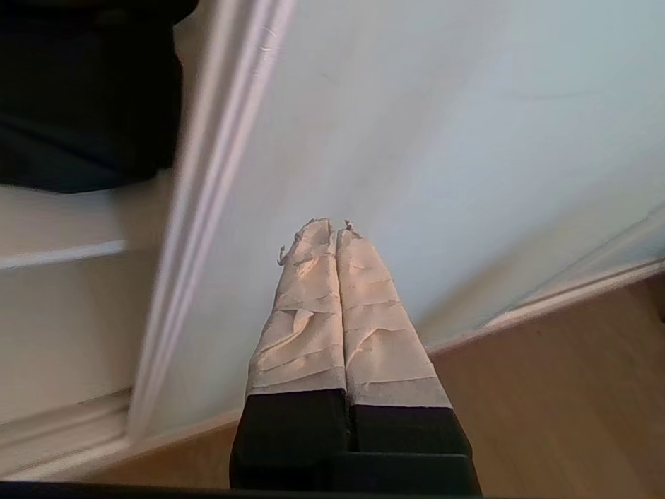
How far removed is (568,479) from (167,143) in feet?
4.04

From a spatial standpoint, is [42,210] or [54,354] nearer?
[42,210]

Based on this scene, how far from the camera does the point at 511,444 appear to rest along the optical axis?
1144mm

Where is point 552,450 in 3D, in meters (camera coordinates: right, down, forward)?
(0.545, 0.503, 1.187)

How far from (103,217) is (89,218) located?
0.01m

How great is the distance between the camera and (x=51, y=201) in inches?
16.18

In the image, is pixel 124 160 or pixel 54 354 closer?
pixel 124 160

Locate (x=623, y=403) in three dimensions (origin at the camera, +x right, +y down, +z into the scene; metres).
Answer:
(0.839, 0.448, 1.400)

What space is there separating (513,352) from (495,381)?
13.6cm

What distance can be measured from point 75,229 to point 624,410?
1.53m

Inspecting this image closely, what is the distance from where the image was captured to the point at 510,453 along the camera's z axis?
1.13 meters

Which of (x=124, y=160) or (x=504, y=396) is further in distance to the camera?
(x=504, y=396)

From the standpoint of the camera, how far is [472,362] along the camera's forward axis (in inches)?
48.83

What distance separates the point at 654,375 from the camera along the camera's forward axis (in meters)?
1.53

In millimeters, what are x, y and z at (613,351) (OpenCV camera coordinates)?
(878, 323, 1520)

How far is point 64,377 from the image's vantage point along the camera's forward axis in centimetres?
73.8

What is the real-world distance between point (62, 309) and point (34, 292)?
6.2 cm

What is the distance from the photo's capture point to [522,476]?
3.625 ft

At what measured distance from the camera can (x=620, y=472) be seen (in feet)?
4.06

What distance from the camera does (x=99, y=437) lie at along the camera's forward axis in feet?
2.35

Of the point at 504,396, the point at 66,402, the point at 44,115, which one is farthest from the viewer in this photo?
the point at 504,396

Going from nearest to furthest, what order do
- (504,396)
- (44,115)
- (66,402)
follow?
(44,115) → (66,402) → (504,396)

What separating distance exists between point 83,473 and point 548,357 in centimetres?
123.2
